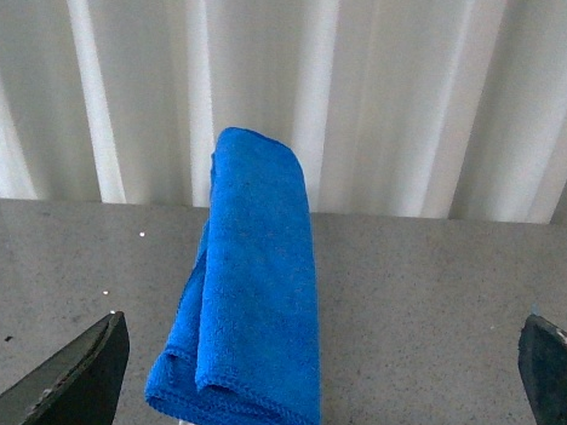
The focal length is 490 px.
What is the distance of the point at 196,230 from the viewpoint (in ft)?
2.207

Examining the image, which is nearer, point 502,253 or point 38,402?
point 38,402

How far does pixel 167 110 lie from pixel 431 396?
0.505 m

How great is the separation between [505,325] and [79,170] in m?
0.635

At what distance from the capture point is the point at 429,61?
63.2 cm

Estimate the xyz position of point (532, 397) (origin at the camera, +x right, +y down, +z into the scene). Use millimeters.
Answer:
(49, 37, 94)

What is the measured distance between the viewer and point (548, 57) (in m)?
0.627

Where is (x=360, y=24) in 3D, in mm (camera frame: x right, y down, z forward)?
(93, -228, 598)

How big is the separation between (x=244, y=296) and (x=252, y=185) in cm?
15.6

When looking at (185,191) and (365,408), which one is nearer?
(365,408)

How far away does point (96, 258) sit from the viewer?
1.976 feet

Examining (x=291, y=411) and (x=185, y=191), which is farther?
(x=185, y=191)

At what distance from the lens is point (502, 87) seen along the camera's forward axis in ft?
2.200

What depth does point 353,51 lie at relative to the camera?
24.17 inches

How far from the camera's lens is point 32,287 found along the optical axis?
0.547m

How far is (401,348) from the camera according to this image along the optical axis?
48.9cm

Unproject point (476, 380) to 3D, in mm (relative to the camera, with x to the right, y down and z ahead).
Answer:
(184, 161, 455)

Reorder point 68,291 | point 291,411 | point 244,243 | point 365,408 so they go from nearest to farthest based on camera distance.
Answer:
point 291,411 → point 244,243 → point 365,408 → point 68,291

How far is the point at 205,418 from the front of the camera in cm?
28.8

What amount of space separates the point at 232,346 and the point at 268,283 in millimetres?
75

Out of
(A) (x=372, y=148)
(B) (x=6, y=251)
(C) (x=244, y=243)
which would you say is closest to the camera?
(C) (x=244, y=243)

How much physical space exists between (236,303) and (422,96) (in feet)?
1.508

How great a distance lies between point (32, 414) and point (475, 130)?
71.8 cm
